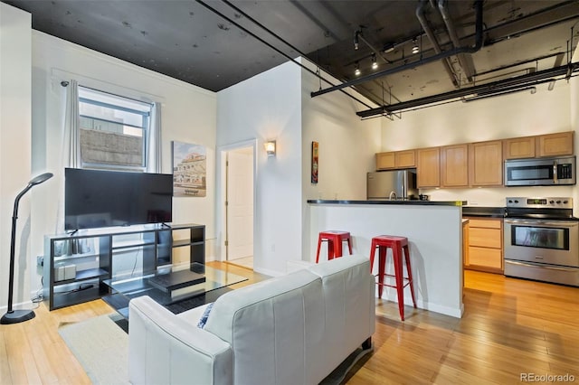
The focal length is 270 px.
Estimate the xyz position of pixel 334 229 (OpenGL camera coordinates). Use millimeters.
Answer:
(645, -527, -3910)

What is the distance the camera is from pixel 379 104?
5898mm

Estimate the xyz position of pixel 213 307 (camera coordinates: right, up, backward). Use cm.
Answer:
(-34, -52, -123)

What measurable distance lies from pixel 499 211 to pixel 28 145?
22.7 ft

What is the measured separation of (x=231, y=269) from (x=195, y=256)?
2.10ft

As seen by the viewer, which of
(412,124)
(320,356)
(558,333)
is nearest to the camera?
(320,356)

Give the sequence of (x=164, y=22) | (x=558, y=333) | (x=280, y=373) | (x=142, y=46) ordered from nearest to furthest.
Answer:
(x=280, y=373)
(x=558, y=333)
(x=164, y=22)
(x=142, y=46)

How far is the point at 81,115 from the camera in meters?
3.82

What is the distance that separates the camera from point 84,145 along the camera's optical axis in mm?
3742

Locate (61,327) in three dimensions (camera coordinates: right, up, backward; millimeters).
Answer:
(-2186, -1294, -2600)

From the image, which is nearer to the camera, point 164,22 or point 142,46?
point 164,22

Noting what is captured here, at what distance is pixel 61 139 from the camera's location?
3.57 m

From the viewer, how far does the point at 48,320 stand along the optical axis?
9.04ft

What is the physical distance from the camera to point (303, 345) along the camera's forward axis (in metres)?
1.49

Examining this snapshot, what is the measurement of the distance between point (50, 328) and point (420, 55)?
17.7 feet

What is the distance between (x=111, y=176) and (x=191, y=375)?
3.43 m

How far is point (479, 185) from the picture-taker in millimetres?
5012

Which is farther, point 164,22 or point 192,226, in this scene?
point 192,226

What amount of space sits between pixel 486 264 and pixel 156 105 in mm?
6070

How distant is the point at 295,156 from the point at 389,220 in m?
1.68

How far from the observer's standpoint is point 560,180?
4305 mm

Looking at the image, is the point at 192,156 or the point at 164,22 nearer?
the point at 164,22

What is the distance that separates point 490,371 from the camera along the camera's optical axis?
6.47ft
